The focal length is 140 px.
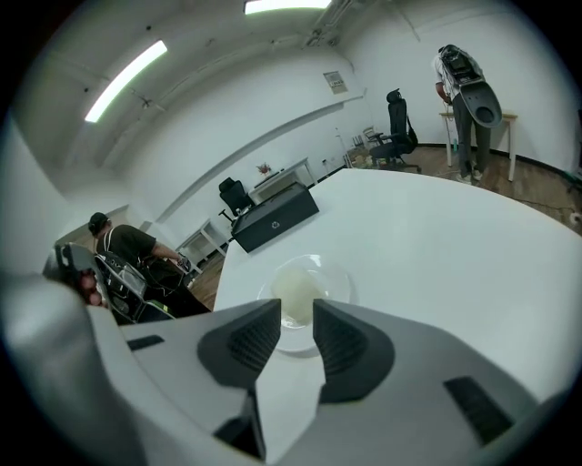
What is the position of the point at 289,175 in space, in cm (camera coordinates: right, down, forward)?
(-10.2, -113.3, 262.3)

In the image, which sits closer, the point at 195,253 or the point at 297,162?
the point at 297,162

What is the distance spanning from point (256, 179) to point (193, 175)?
1.197 meters

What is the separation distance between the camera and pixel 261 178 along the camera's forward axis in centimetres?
250.0

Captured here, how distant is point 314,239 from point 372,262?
0.126 metres

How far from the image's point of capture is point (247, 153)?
223.3 centimetres

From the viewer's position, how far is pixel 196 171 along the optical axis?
2.054 meters

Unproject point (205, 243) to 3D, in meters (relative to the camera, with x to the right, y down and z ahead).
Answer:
(-1.838, 0.237, 2.519)

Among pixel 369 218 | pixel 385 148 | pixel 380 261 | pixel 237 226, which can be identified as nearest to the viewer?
pixel 380 261

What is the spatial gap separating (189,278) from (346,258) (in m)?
3.455

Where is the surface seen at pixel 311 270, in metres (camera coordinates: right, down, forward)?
(0.028, 0.064, 0.221)

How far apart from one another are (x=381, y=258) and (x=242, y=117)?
2.858 meters

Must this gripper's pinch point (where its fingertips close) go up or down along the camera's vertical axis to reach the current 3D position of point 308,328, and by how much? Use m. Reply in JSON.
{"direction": "down", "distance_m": 0.067}

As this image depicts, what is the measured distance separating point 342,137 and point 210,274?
12.305ft

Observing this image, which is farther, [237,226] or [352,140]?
[352,140]

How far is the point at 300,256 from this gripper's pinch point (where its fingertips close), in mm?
153

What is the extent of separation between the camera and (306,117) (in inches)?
86.90

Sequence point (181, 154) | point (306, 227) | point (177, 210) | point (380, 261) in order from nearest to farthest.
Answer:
point (380, 261)
point (306, 227)
point (181, 154)
point (177, 210)

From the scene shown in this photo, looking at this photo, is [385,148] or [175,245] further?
[175,245]

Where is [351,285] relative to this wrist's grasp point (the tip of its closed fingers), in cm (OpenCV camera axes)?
(8.2, 1.8, 6.1)

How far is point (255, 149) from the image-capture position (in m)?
2.242

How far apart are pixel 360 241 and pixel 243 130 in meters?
2.728

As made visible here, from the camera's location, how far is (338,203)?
0.337 metres

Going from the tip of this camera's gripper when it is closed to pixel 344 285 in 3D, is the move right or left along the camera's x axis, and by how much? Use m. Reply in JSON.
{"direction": "right", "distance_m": 0.074}

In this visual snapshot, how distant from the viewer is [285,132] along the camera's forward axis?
7.374ft

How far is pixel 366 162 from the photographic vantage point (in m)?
2.358

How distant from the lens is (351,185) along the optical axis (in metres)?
0.380
